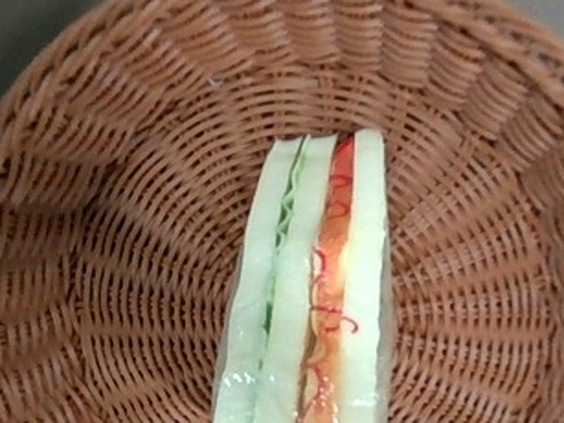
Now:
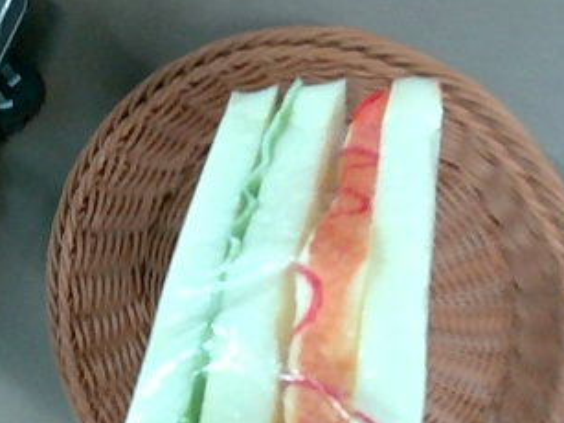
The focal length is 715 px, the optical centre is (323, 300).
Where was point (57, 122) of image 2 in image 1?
out of view
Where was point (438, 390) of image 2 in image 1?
[454, 415]
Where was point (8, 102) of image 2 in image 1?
out of view
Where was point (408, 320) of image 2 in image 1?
moved
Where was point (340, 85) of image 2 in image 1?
moved
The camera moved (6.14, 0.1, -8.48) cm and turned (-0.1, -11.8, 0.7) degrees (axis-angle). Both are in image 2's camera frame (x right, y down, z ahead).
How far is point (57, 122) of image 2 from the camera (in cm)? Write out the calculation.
Same point in image 1: out of view, so can't triangulate
Depth by eye ≈ 43.0 cm
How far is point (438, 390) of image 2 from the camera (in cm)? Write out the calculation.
Same point in image 1: (454, 415)
Lens distortion: small
Without the rotation = (454, 415) rotated by (0.1, 11.8, -0.7) degrees = (616, 418)
Disparity in x = 616 - 438 = 178 px
Pixels from centre = 616 - 323 = 293 px
Depth = (focal length × move right - pixels from centre × move ahead) / disparity = (715 × 6.14 - 293 × (-8.48)) / 178 = (4390.1 - (-2484.64)) / 178 = 6874.74 / 178 = 38.6 cm
